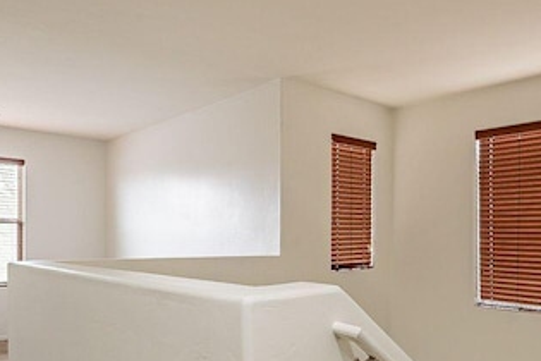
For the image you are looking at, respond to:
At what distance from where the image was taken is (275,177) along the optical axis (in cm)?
421

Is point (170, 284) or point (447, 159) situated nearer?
point (170, 284)

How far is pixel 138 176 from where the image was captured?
6521 mm

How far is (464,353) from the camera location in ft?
13.5

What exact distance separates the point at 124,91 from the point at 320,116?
184 centimetres

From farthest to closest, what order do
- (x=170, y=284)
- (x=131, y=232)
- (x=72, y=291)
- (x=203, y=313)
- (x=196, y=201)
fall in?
(x=131, y=232)
(x=196, y=201)
(x=72, y=291)
(x=170, y=284)
(x=203, y=313)

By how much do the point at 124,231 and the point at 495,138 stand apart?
477 cm

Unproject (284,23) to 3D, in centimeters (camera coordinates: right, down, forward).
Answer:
(10, -95, 319)

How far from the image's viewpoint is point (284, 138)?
13.8ft

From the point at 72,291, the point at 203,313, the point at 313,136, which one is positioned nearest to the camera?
the point at 203,313

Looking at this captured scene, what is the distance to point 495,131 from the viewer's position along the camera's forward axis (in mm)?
4160

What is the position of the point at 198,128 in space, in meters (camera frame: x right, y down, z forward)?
(-0.73, -0.52, 5.37)

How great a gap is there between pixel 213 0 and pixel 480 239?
9.66ft

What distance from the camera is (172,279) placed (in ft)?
5.64

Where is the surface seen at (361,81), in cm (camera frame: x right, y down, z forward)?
(80, -83, 428)

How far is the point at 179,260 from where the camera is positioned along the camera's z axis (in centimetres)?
324

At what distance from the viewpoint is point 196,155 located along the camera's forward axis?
17.7ft

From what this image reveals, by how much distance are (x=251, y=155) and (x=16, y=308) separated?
2.30 metres

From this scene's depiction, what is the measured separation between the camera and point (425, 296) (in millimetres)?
4524

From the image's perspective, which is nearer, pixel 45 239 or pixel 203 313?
pixel 203 313

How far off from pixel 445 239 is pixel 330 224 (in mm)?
1094

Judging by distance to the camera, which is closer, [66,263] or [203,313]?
[203,313]

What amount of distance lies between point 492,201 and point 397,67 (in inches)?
57.0
